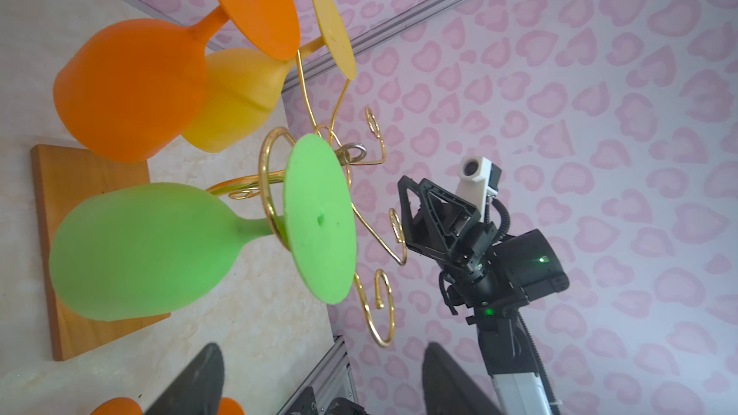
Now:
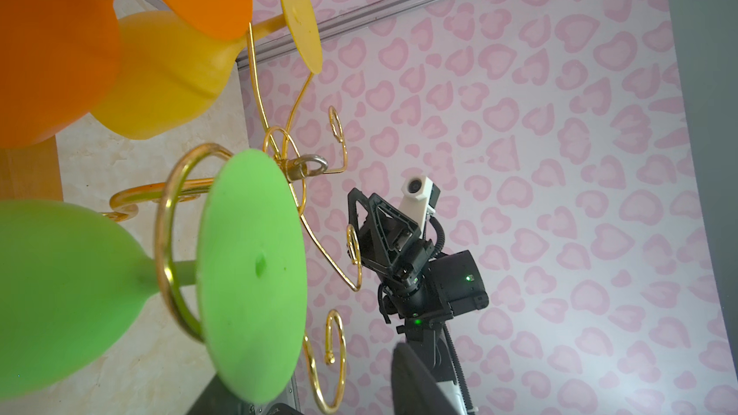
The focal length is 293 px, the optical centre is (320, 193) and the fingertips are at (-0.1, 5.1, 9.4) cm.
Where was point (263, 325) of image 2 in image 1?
[325, 256]
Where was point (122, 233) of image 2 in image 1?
[221, 203]
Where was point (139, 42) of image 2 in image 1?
[216, 75]
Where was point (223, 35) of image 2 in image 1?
[281, 56]
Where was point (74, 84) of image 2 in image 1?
[179, 108]
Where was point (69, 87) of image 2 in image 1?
[176, 111]
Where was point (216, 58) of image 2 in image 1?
[271, 79]
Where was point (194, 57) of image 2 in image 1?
[254, 81]
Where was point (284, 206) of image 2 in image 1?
[337, 177]
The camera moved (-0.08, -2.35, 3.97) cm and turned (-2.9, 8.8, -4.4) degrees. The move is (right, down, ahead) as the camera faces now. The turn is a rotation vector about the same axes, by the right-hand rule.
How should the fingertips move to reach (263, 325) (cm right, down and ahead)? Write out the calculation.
Match in image 1: (325, 256)
Lens distortion: small
With the camera's turn undone = (325, 256) rotated by (2.9, -8.8, 4.4) degrees = (276, 240)
Shift in y = 240 - 325 = -85 px
Pixels from centre = 240 - 193 = 47 px
Depth = (focal length * move down - pixels from centre * move ahead) / shift = (293 * (-2.35) - 47 * 3.97) / (-85) = (-688.55 - 186.59) / (-85) = -875.14 / (-85) = 10.3 cm
Right of the camera: about -2.0 cm
Down from the camera: about 4.4 cm
From the fingertips = (right, down, depth) - fingertips = (-2.0, 4.4, 10.3) - (-0.1, 5.1, 9.4) = (-1.9, -0.7, 0.9) cm
Is that point where the fingertips would close? maybe
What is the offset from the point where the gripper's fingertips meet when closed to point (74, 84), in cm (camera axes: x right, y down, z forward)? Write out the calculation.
Match in image 1: (179, 108)
Lens distortion: small
With the camera's turn undone = (179, 108) rotated by (2.9, -8.8, 4.4) degrees = (124, 69)
Shift in x = 124 - 74 = 50 px
Pixels from centre = 124 - 320 = -196 px
Depth = (focal length * move right - pixels from centre * move ahead) / shift = (293 * (-0.08) - (-196) * 3.97) / 50 = (-23.44 - (-778.12)) / 50 = 754.68 / 50 = 15.1 cm
Right of the camera: about -12.7 cm
Down from the camera: about -5.3 cm
From the fingertips = (right, down, depth) - fingertips = (-12.7, -5.3, 15.1) - (-0.1, 5.1, 9.4) = (-12.6, -10.4, 5.7) cm
Is that point where the fingertips would close? no
